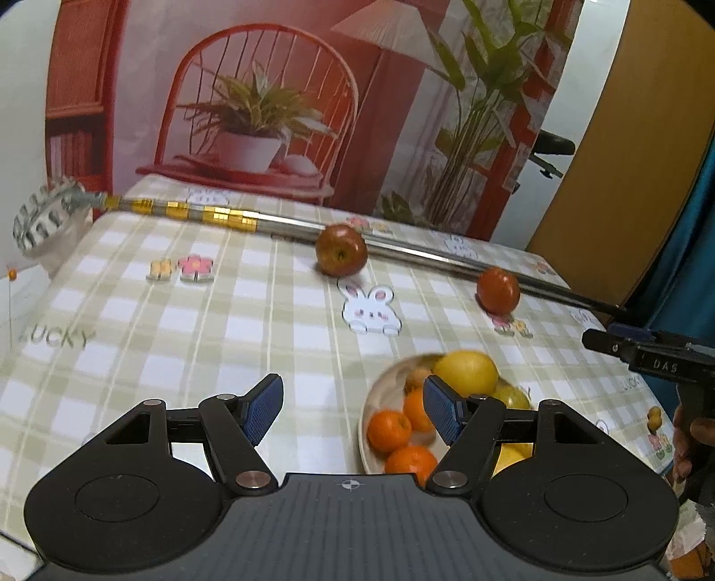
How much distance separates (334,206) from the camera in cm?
89.8

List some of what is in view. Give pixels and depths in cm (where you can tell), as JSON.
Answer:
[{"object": "long metal pole", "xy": [277, 221], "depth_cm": 46.8}, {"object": "clear ribbed holder", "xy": [43, 219]}, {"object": "red apple", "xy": [342, 249], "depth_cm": 40.8}, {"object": "lemon", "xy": [467, 372], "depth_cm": 28.7}, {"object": "beige plate", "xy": [373, 405], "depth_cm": 27.4}, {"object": "checked tablecloth", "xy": [179, 322], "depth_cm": 29.6}]

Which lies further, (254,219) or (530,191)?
(530,191)

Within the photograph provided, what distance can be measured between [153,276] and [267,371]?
18.1 cm

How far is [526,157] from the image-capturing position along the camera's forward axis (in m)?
0.889

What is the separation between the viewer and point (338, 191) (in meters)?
0.873

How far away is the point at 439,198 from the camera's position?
0.939 m

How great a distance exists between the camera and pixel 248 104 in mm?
658

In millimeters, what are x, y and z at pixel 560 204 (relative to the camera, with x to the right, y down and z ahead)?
(610, -276, 797)

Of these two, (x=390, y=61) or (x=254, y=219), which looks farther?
(x=390, y=61)

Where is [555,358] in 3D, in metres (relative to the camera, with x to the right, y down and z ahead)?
(0.315, 0.091, 0.433)

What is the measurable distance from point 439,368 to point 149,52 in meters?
0.890

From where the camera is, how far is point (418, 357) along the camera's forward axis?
0.320 metres

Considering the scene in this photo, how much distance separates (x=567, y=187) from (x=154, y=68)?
1.136 m

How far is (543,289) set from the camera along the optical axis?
580 millimetres

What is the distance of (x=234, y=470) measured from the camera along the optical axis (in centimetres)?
6.0

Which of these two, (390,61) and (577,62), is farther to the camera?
(577,62)

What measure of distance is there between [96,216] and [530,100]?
1134mm
